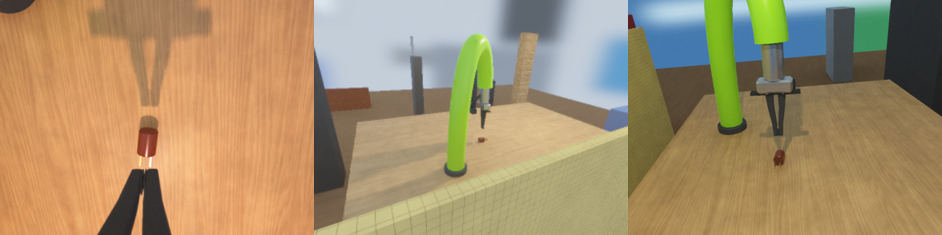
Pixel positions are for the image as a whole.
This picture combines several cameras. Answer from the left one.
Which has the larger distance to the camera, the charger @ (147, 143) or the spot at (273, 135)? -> the spot at (273, 135)
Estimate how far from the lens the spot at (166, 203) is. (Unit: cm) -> ~18.7 cm
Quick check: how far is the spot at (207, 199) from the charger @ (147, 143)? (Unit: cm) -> ~13.4 cm
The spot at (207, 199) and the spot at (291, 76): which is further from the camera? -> the spot at (207, 199)
